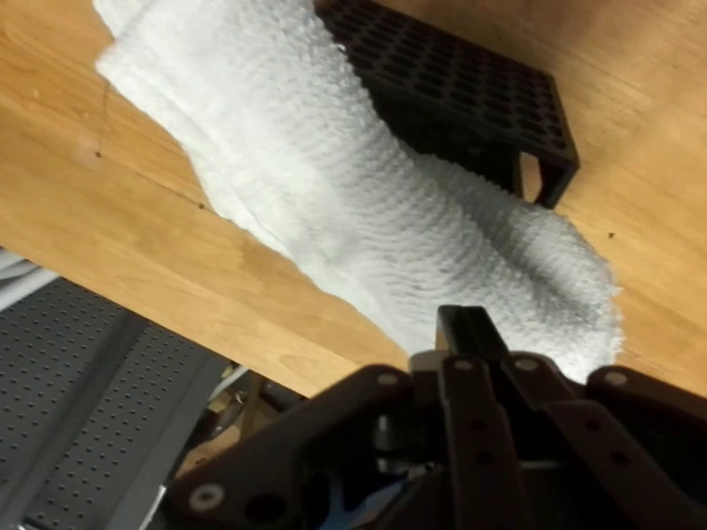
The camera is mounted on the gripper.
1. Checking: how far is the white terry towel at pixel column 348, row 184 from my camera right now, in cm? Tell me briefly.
About 19.7 centimetres.
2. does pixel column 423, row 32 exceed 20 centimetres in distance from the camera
yes
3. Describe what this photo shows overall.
A white, textured towel lies on a light wooden surface, partly draped over a black holder with round holes in it. Dark gripper parts fill the bottom of the view. Past the edge of the wood, at the lower left, there is a grey perforated panel and some clutter.
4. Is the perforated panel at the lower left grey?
Yes, the panel is grey.
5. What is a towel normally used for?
It is normally used for drying or wiping things.
